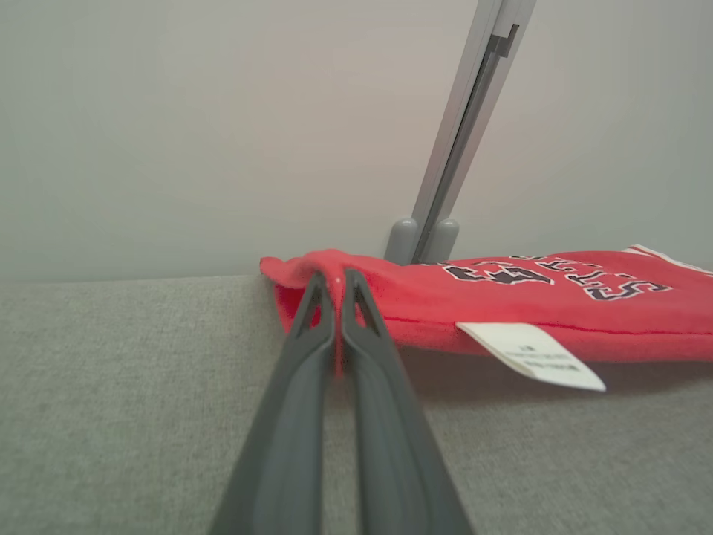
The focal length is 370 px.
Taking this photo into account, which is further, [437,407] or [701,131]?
[701,131]

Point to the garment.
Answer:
(578,298)

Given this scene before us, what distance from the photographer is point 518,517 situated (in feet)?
0.445

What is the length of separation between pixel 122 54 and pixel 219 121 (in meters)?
0.110

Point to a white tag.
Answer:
[529, 354]

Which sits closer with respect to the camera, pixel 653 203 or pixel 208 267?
pixel 208 267

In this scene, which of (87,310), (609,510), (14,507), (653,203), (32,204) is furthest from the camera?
(653,203)

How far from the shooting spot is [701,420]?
183 millimetres

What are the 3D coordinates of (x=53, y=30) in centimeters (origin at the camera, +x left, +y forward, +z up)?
(29.3, 32.4, 22.9)

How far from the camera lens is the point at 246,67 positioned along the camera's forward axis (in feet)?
1.239

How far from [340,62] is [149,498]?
41.1 cm

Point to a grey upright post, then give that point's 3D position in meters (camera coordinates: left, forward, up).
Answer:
[466, 127], at (-0.145, 0.475, 0.184)

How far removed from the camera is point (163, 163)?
425mm

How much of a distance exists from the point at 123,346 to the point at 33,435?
0.049 metres

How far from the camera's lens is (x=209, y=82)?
1.248 feet

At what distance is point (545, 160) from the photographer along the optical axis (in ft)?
1.718

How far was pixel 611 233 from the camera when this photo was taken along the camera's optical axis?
63.8 cm

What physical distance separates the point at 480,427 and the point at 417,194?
0.398 m

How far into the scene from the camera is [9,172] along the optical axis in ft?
1.303

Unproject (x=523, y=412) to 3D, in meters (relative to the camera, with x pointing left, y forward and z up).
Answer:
(-0.079, 0.174, -0.068)
